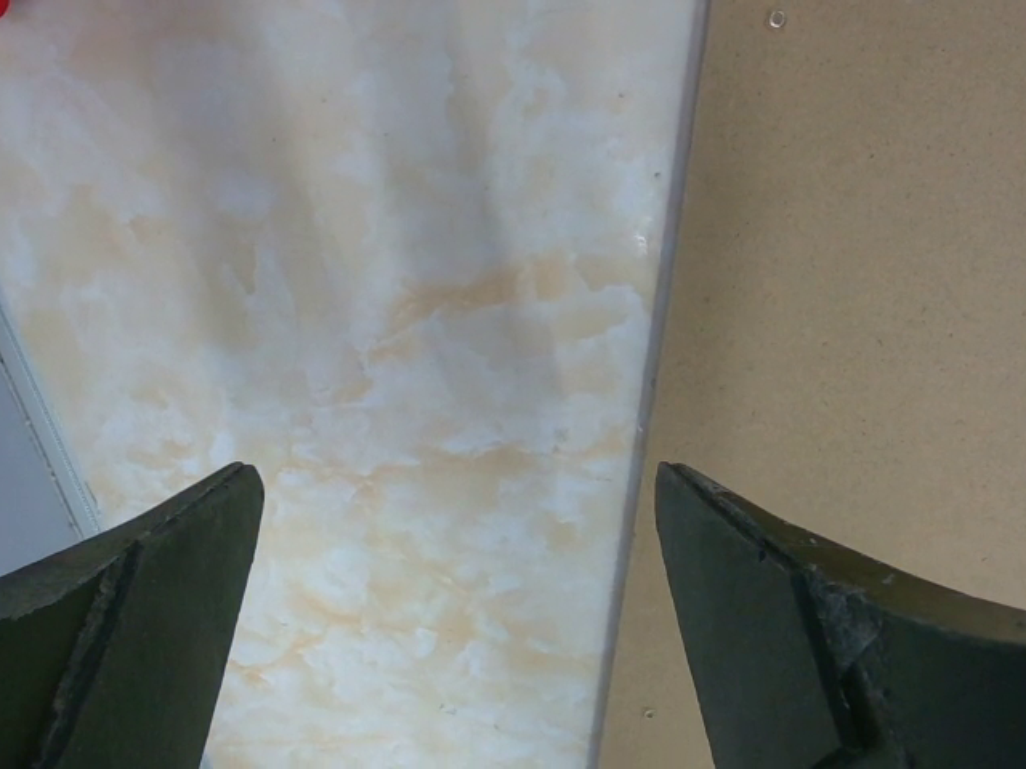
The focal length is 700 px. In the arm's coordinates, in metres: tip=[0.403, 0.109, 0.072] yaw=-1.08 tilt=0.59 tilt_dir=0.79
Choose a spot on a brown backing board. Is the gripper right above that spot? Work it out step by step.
Brown backing board: pixel (890, 377)
Spot straight below the gripper: (491, 397)
Error right in the picture ≈ 0.104 m
Error up in the picture ≈ 0.012 m
Picture right, in the arm's axes = (cos(yaw), sin(yaw)) = (cos(-1.08), sin(-1.08)) = (0.471, -0.882)
Picture up, in the arm's axes = (-sin(yaw), cos(yaw)) = (0.882, 0.471)
Move = error right · picture right + error up · picture up = 0.104 · (0.471, -0.882) + 0.012 · (0.882, 0.471) = (0.060, -0.086) m
New position = tip + move = (0.403, 0.109) + (0.060, -0.086) = (0.463, 0.023) m
Distance to move = √(0.060² + (-0.086)²) = 0.105 m
Lined up (within 0.02 m)? 0.105 ≥ 0.02, so no
